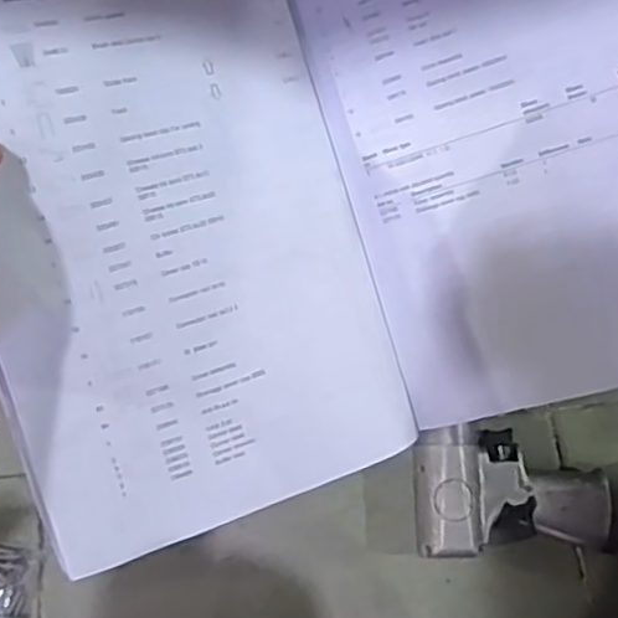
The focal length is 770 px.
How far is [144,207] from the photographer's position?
1.129 feet

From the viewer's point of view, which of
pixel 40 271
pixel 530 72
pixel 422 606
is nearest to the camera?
pixel 40 271

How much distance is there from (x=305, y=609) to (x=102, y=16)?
1.434 ft

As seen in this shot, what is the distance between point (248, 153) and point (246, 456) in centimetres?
14.4

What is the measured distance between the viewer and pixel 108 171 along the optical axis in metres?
0.337

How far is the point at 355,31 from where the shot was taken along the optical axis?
389 millimetres

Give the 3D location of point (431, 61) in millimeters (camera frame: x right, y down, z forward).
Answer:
(62, -127, 384)

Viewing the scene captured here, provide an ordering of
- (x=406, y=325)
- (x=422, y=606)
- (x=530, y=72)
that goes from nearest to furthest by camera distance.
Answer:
(x=530, y=72), (x=406, y=325), (x=422, y=606)

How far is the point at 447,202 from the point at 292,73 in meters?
0.103

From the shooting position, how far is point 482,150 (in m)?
0.384

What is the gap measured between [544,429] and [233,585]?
0.263m

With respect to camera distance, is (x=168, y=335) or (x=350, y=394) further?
(x=350, y=394)

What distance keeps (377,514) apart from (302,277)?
0.288 meters

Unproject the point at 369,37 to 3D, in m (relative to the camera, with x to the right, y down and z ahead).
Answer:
(0.031, -0.140, 0.389)

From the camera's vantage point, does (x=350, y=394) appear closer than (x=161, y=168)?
No

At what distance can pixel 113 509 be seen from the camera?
35.9 cm

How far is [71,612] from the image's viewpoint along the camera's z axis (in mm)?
590

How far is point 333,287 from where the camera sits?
1.265 feet

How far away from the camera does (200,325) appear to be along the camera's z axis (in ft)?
1.171

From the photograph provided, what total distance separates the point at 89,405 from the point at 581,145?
0.260 m

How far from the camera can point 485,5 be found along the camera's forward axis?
14.63 inches

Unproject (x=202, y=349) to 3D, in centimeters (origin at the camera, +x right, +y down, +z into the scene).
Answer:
(-4.8, 1.8, 35.9)

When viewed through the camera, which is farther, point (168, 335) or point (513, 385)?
point (513, 385)
